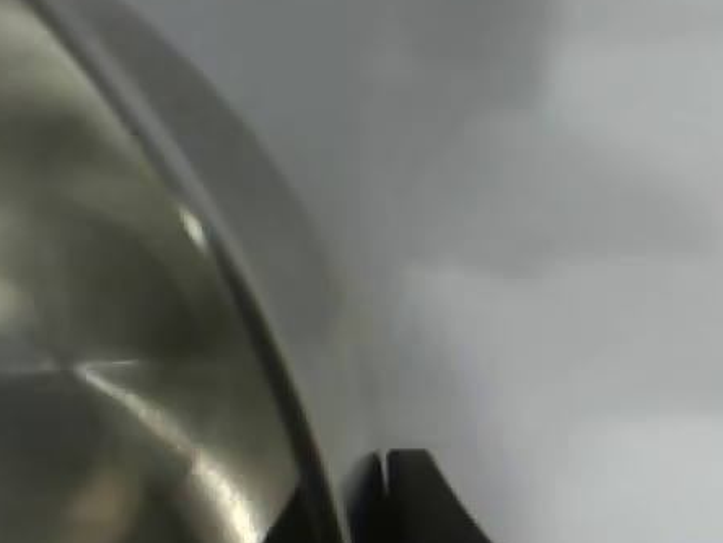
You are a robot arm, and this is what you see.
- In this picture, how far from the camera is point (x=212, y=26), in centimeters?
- It's about 19 cm away.
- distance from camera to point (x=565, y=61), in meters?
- 0.15 m, roughly.
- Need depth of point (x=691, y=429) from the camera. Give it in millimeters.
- The camera is 149 mm from point (x=691, y=429).
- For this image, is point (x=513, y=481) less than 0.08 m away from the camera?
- No
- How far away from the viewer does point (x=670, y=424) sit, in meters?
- About 0.15 m from the camera.
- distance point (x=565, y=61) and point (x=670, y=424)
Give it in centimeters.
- 7 cm
